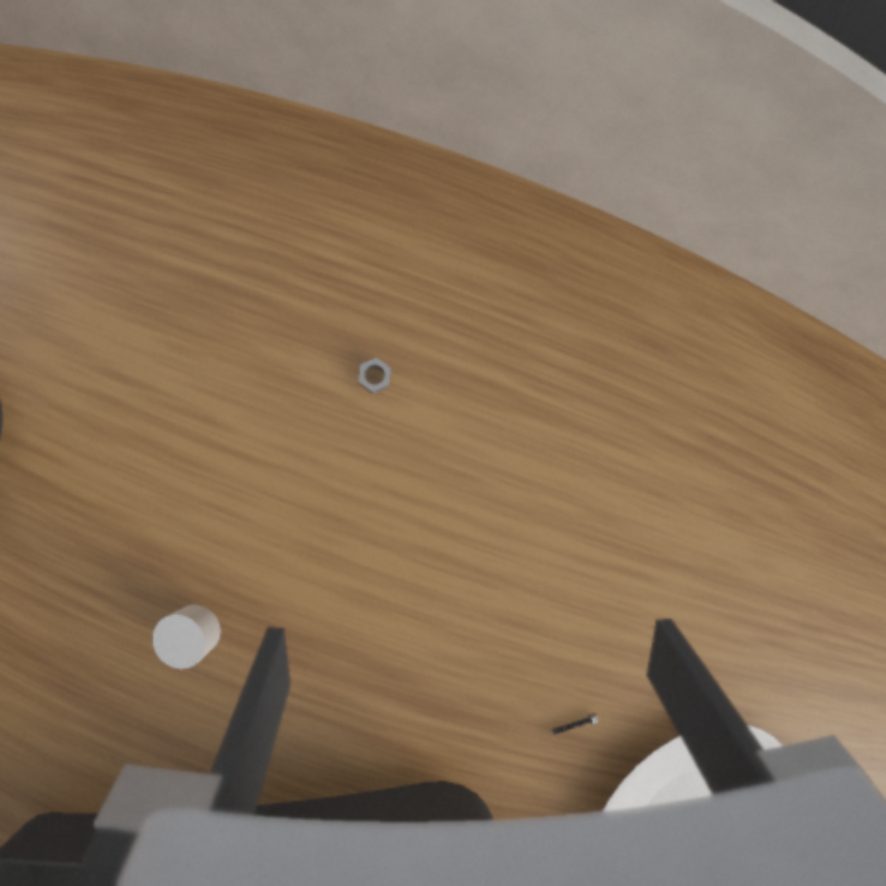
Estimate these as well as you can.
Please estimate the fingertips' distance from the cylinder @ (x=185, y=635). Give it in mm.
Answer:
224
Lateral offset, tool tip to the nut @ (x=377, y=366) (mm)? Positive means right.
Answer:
-30
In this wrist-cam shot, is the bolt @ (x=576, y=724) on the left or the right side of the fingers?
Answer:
right
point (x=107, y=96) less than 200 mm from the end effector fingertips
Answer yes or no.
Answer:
no
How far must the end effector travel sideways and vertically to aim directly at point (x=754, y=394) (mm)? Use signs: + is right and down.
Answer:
(+204, -4)
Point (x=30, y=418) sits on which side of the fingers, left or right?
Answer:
left
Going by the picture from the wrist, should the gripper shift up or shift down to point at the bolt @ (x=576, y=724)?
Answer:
down
